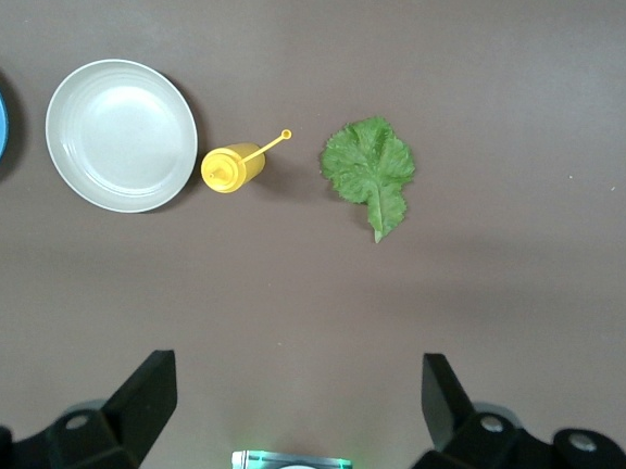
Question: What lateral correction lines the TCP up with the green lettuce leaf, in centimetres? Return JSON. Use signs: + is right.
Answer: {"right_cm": 6.4}

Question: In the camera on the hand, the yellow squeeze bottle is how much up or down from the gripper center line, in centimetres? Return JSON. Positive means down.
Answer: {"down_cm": -7.4}

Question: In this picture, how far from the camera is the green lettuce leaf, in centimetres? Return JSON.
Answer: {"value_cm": 56.9}

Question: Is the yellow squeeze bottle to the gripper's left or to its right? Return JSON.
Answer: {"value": "left"}

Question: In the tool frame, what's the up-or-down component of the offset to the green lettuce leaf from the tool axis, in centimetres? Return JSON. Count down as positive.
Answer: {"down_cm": -7.4}

